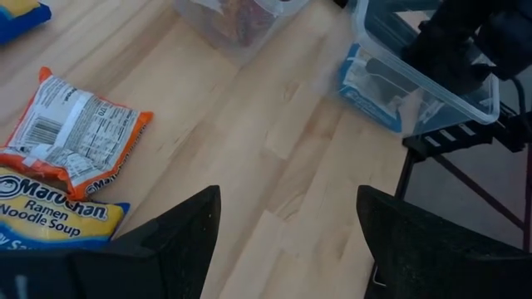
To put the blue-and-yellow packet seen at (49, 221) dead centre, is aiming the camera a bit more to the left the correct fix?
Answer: yes
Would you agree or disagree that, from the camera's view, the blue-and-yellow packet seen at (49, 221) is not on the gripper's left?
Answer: disagree
